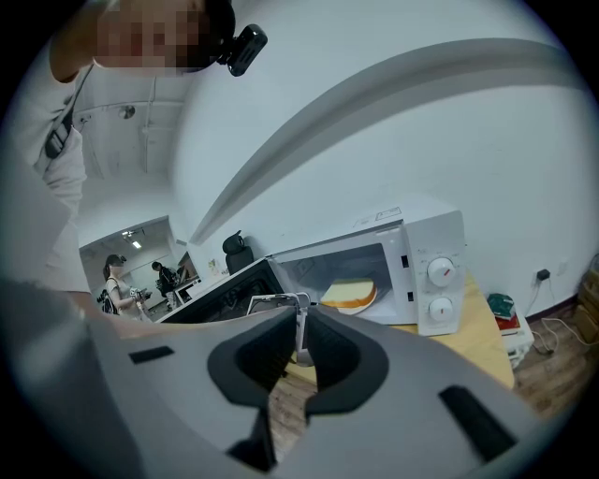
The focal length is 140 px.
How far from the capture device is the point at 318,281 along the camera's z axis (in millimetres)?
541

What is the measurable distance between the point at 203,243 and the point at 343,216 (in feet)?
7.95

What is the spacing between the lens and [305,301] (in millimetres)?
245

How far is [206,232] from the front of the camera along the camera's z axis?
192.4 cm

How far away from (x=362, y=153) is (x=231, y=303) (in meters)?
0.77

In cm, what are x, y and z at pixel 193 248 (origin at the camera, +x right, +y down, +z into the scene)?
(-215.6, 19.7, 241.1)

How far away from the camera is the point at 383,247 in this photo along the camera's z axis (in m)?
0.22

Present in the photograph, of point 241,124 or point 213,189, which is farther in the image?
point 213,189

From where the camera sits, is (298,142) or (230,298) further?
(298,142)

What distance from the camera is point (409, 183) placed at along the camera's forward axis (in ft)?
1.65

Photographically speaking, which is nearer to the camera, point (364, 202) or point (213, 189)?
point (364, 202)

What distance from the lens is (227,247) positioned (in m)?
1.30

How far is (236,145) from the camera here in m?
0.78

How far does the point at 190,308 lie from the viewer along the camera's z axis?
0.834ft

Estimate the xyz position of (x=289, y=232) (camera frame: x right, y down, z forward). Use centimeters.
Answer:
(-8.2, -4.3, 98.2)

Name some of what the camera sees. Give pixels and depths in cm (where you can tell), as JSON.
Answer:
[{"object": "bread", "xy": [348, 296]}, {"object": "microwave", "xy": [421, 270], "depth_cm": 17.2}]

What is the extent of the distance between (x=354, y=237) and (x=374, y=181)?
19.38 inches

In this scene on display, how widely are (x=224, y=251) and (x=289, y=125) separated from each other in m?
1.26
